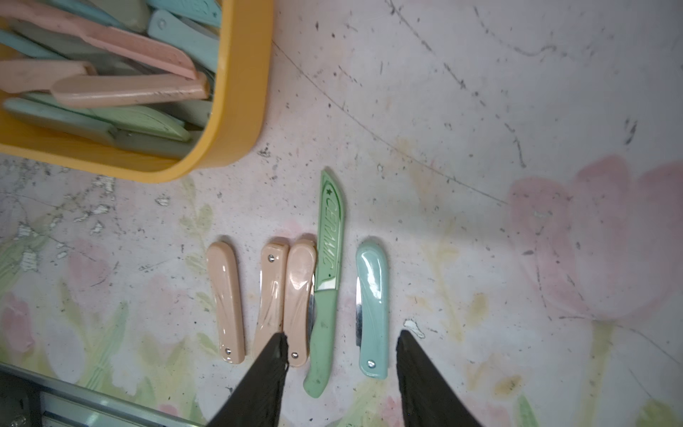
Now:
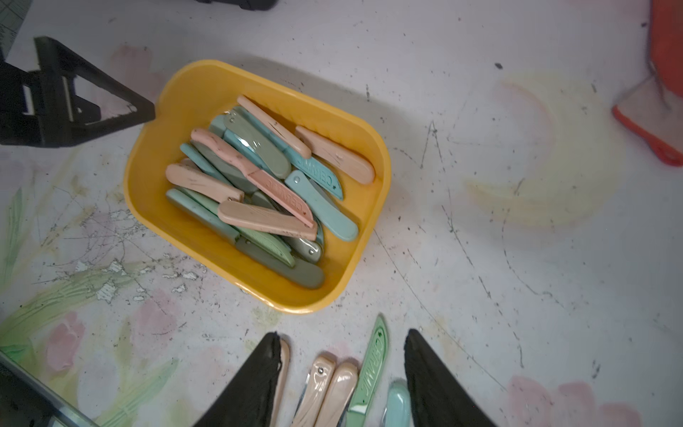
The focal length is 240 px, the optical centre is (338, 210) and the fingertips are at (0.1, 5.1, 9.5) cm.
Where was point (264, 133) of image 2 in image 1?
out of view
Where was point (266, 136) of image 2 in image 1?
out of view
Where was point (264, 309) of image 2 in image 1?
[192, 215]
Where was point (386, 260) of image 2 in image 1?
[314, 94]
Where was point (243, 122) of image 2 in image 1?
out of view
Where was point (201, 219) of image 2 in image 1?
[56, 123]
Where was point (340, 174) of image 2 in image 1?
out of view
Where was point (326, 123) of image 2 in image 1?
out of view
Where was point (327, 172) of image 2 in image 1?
out of view
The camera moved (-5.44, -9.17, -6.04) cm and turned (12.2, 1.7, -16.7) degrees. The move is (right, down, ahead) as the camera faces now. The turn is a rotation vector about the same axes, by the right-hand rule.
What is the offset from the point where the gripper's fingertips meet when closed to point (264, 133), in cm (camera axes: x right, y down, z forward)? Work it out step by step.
In image 1: out of view, so can't triangulate
Depth ≈ 27.4 cm
Right of the camera ≈ -8.5 cm
Down from the camera ≈ -8.1 cm
From the fingertips = (right, down, depth) - fingertips = (-8.5, -8.1, 27.4) - (0.1, 5.1, 9.5) = (-8.6, -13.2, 17.9) cm
Between the fingers? no
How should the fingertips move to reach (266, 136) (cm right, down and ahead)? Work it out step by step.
In image 1: out of view, so can't triangulate
Depth ≈ 27.2 cm
Right of the camera ≈ -8.2 cm
Down from the camera ≈ -7.7 cm
From the fingertips = (right, down, depth) - fingertips = (-8.2, -7.7, 27.2) - (0.1, 5.1, 9.5) = (-8.3, -12.8, 17.7) cm
Between the fingers? no
